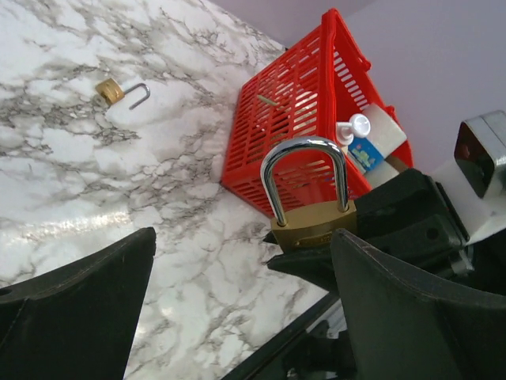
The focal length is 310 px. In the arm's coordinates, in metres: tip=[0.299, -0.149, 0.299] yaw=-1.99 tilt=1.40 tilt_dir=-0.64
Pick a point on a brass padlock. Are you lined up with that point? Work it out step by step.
Brass padlock: at (308, 226)
Spot straight below the gripper: (35, 284)
Error right in the picture ≈ 0.064 m
Error up in the picture ≈ 0.019 m
Picture right, in the arm's axes = (cos(yaw), sin(yaw)) = (cos(-1.99), sin(-1.99)) = (-0.407, -0.913)
Picture up, in the arm's axes = (-sin(yaw), cos(yaw)) = (0.913, -0.407)
Move = error right × picture right + error up × picture up = 0.064 × (-0.407, -0.913) + 0.019 × (0.913, -0.407) = (-0.009, -0.066) m
Target = tip + move = (0.299, -0.149) + (-0.009, -0.066) = (0.290, -0.215) m
Length of the move = √((-0.009)² + (-0.066)²) = 0.067 m
Lined up (within 0.02 m)? 0.067 ≥ 0.02, so no
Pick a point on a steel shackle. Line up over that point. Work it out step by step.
Steel shackle: at (304, 142)
Spot straight below the gripper: (35, 284)
Error right in the picture ≈ 0.010 m
Error up in the picture ≈ 0.042 m
Picture right, in the arm's axes = (cos(yaw), sin(yaw)) = (cos(-1.99), sin(-1.99)) = (-0.407, -0.913)
Picture up, in the arm's axes = (-sin(yaw), cos(yaw)) = (0.913, -0.407)
Move = error right × picture right + error up × picture up = 0.010 × (-0.407, -0.913) + 0.042 × (0.913, -0.407) = (0.034, -0.026) m
Target = tip + move = (0.299, -0.149) + (0.034, -0.026) = (0.333, -0.175) m
Length of the move = √(0.034² + (-0.026)²) = 0.043 m
Lined up before moving (within 0.02 m)? 0.043 ≥ 0.02, so no
